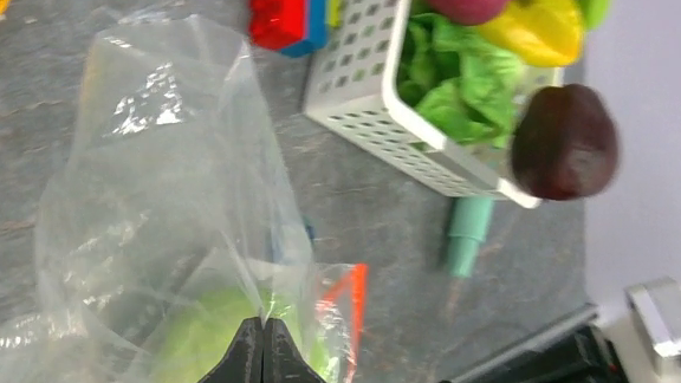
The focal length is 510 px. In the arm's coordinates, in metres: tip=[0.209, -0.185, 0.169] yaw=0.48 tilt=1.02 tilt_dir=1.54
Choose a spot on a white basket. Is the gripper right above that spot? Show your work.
White basket: pixel (355, 105)
Where the gripper would land: (83, 294)
Offset right in the picture ≈ 0.154 m
Offset up in the picture ≈ 0.112 m
Picture right, in the arm's axes = (cos(yaw), sin(yaw)) = (cos(0.48), sin(0.48)) = (0.887, 0.462)
Picture up, in the arm's axes = (-sin(yaw), cos(yaw)) = (-0.462, 0.887)
Move = offset right · picture right + offset up · picture up = 0.154 · (0.887, 0.462) + 0.112 · (-0.462, 0.887) = (0.085, 0.170) m
Goal = tip + move = (0.209, -0.185) + (0.085, 0.170) = (0.294, -0.015) m
Length of the move = √(0.085² + 0.170²) = 0.190 m
Lined up (within 0.02 m)? 0.190 ≥ 0.02, so no
